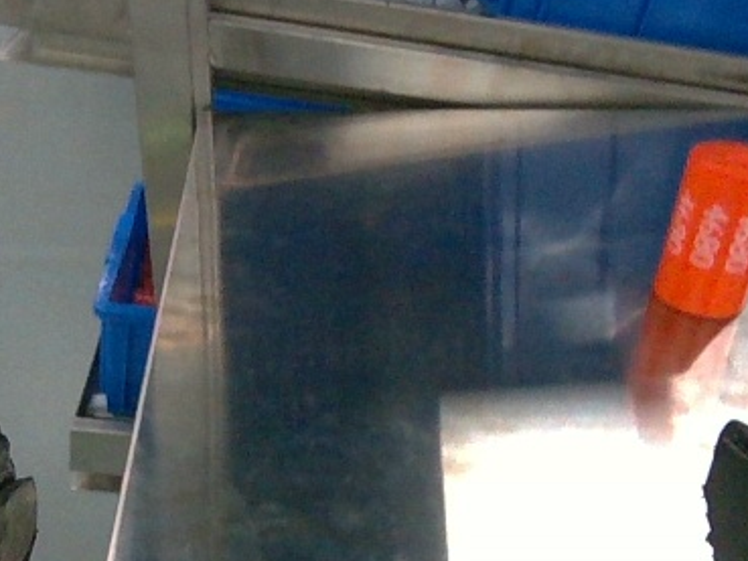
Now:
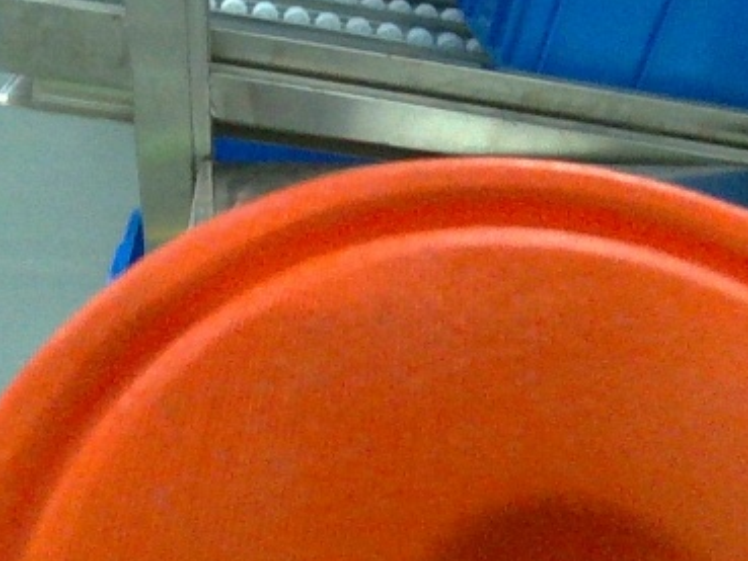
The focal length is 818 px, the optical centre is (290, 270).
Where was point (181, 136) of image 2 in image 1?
[181, 85]
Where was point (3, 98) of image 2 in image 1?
[2, 54]
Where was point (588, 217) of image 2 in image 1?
moved
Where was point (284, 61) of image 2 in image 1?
[283, 11]
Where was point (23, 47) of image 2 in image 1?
out of view
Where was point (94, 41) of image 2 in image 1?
out of view
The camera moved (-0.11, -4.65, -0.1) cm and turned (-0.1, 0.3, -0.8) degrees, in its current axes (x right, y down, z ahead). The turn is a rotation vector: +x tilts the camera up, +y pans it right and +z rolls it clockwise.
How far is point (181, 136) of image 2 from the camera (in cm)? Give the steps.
Same point in image 1: (181, 85)
Lens distortion: small
Without the rotation = (181, 85) rotated by (0.1, -0.3, 0.8) degrees = (179, 82)
Shift in y = 82 - 136 = -54 px
Pixels from centre = 82 - 270 = -188 px
Depth = (focal length * move down - pixels from centre * move ahead) / shift = (818 * (-4.65) - (-188) * (-0.1)) / (-54) = (-3803.7 - 18.8) / (-54) = -3822.5 / (-54) = 70.8 cm
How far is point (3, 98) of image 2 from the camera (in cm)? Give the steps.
Same point in image 1: (2, 54)
Lens distortion: small
Without the rotation = (2, 54) rotated by (0.1, -0.3, 0.8) degrees = (0, 48)
Shift in y = 48 - 98 = -50 px
Pixels from centre = 48 - 270 = -222 px
Depth = (focal length * move down - pixels from centre * move ahead) / shift = (818 * (-4.65) - (-222) * (-0.1)) / (-50) = (-3803.7 - 22.2) / (-50) = -3825.9 / (-50) = 76.5 cm
